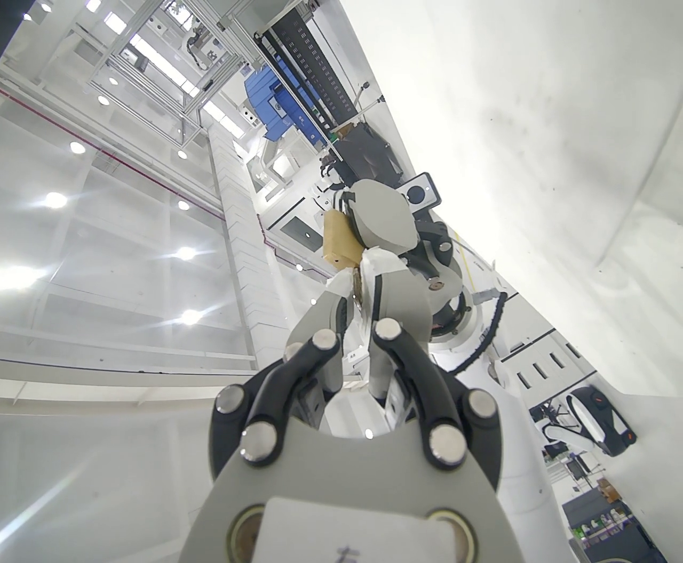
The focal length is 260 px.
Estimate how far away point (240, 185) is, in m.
5.035
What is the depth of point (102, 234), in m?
2.973
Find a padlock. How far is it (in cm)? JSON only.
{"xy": [339, 240], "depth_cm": 13.9}
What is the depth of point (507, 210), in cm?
36.2
